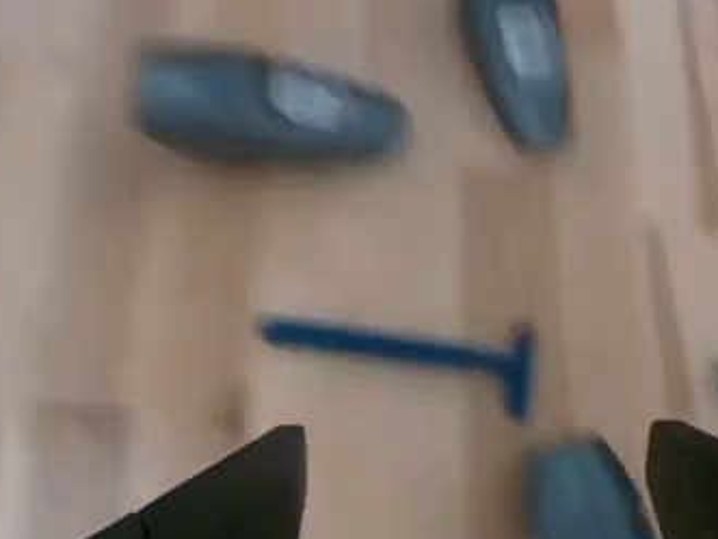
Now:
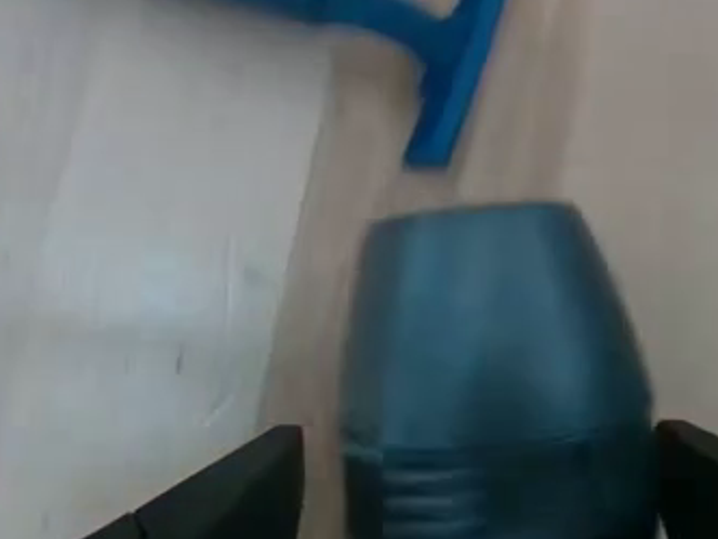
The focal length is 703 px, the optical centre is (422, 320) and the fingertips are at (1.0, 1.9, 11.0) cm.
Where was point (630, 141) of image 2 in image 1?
[596, 390]
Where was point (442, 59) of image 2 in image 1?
[517, 378]
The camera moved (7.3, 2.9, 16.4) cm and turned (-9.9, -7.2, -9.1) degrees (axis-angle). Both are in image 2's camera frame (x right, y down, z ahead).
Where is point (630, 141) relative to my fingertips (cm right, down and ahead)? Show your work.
Same point in image 1: (596, 390)
Lens distortion: small
With the camera's turn undone = (596, 390) rotated by (9.9, 7.2, 9.1) degrees = (688, 304)
Disparity in y = 304 − 141 = 163 px
Pixels from centre = 304 − 320 = -16 px
Depth = (focal length × move down − pixels from centre × move ahead) ÷ disparity = (703 × 2.9 − (-16) × 16.4) ÷ 163 = (2038.7 − (-262.4)) ÷ 163 = 2301.1 ÷ 163 = 14.1 cm
Right of the camera = (x − centre x) × depth ÷ focal length = (630 − 422) × 14.1 ÷ 703 = 4.2 cm
Down from the camera = (y − centre y) × depth ÷ focal length = (141 − 320) × 14.1 ÷ 703 = -3.6 cm
Offset = (right, down, depth) − fingertips = (4.2, -3.6, 14.1) − (1.0, 1.9, 11.0) = (3.2, -5.5, 3.1) cm
Between the fingers? no
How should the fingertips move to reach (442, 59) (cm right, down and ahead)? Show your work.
Same point in image 1: (517, 378)
Lens distortion: small
With the camera's turn undone = (517, 378) rotated by (9.9, 7.2, 9.1) degrees = (608, 278)
Disparity in y = 278 − 59 = 219 px
Pixels from centre = 278 − 320 = -42 px
Depth = (focal length × move down − pixels from centre × move ahead) ÷ disparity = (703 × 2.9 − (-42) × 16.4) ÷ 219 = (2038.7 − (-688.8)) ÷ 219 = 2727.5 ÷ 219 = 12.5 cm
Right of the camera = (x − centre x) × depth ÷ focal length = (442 − 422) × 12.5 ÷ 703 = 0.4 cm
Down from the camera = (y − centre y) × depth ÷ focal length = (59 − 320) × 12.5 ÷ 703 = -4.6 cm
Offset = (right, down, depth) − fingertips = (0.4, -4.6, 12.5) − (1.0, 1.9, 11.0) = (-0.6, -6.5, 1.5) cm
Between the fingers? no
